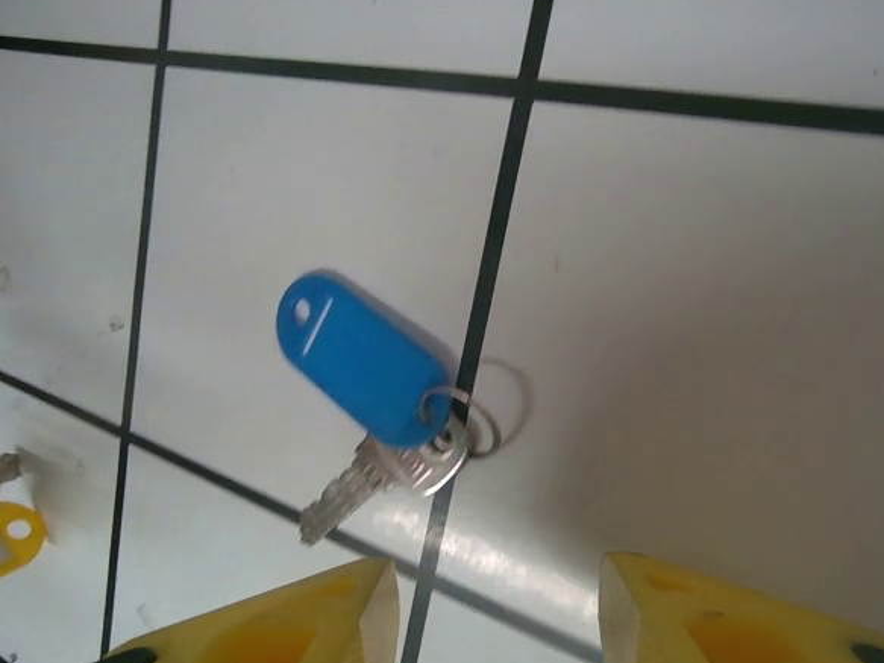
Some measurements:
### Tell me whether the blue plastic tag at pixel (361, 354) is left or right of the end effector.
left

### Approach-axis distance from fingertips to the blue plastic tag at pixel (361, 354), please. (in centimeters) Just the number.
4.7

### How far should the fingers shift up or down, in the wrist frame, to be in line with the blue plastic tag at pixel (361, 354) in centimeters? Just the number. Positive means up.
1.7

